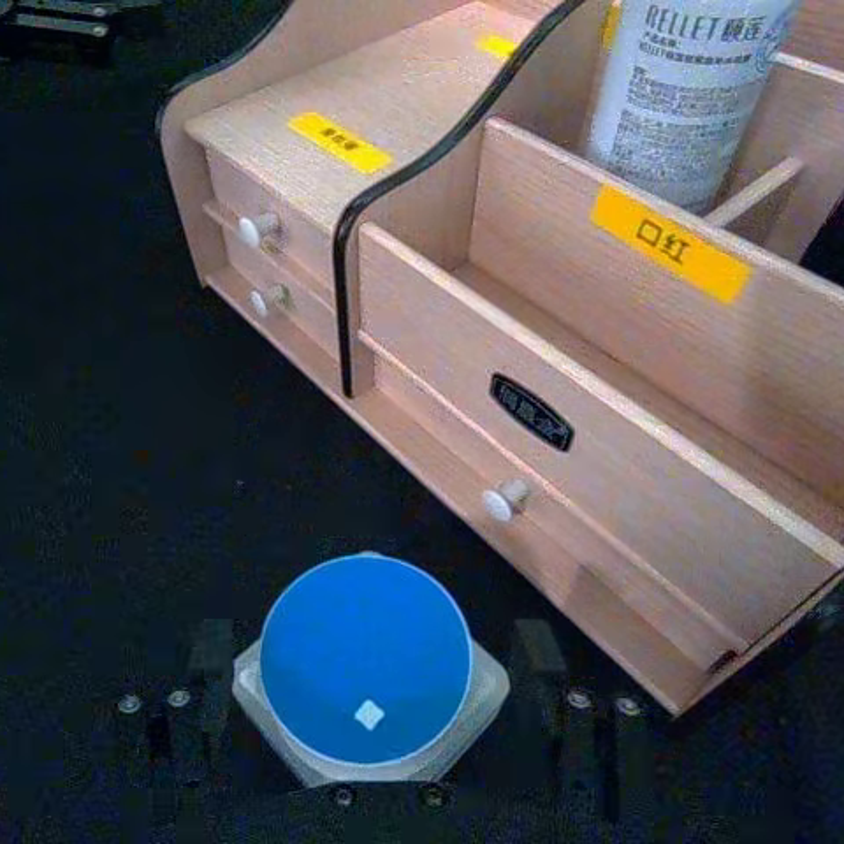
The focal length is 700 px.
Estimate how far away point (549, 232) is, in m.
0.23
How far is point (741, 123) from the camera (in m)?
0.20
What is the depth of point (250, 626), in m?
0.23
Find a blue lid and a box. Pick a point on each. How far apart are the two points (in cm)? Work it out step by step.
Blue lid: at (366, 656), depth ≈ 17.2 cm
Box: at (609, 442), depth ≈ 18.1 cm
Difference in the image plane ≈ 8.3 cm
Depth difference = 18.1 - 17.2 = 0.9 cm
Total distance = sqrt(difference in the image plane^2 + depth difference^2) = sqrt(8.3^2 + 0.9^2) = 8.3 cm
